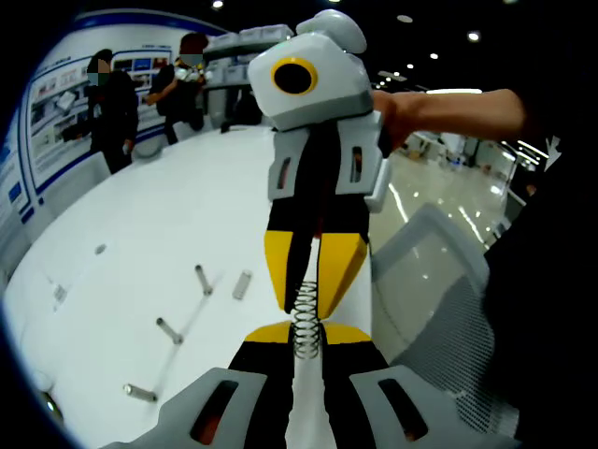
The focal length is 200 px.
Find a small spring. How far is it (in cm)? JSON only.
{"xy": [306, 323], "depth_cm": 10.1}
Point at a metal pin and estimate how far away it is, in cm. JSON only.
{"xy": [177, 339], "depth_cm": 19.2}
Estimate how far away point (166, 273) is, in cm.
28.4
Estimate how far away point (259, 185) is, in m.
0.58
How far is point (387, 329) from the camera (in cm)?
25.7
